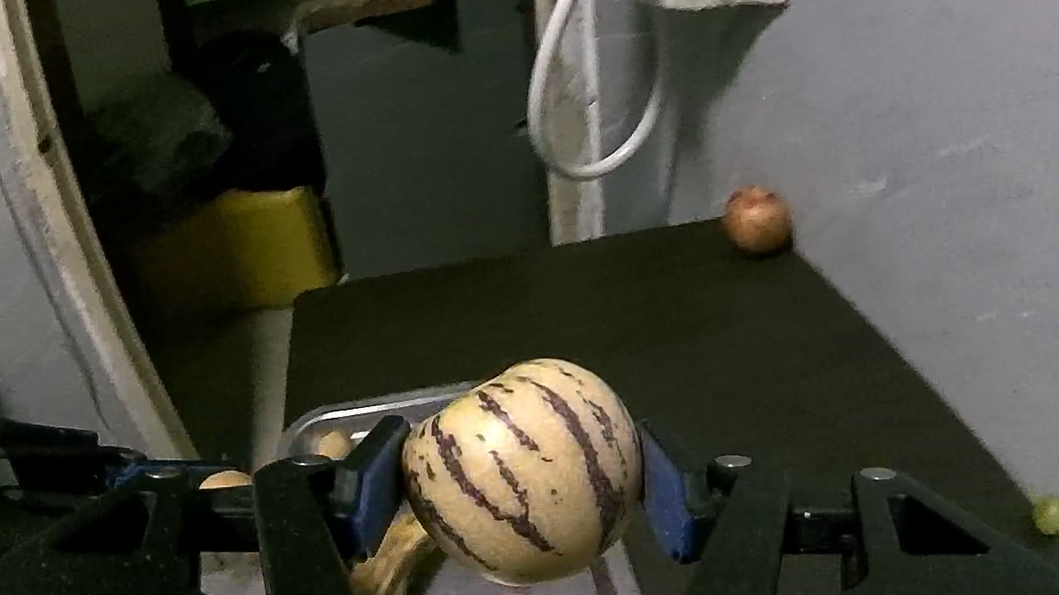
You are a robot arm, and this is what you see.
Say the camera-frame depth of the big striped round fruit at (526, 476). It's about 4.5 in away.
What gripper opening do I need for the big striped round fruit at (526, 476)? Just about 1.8 in.
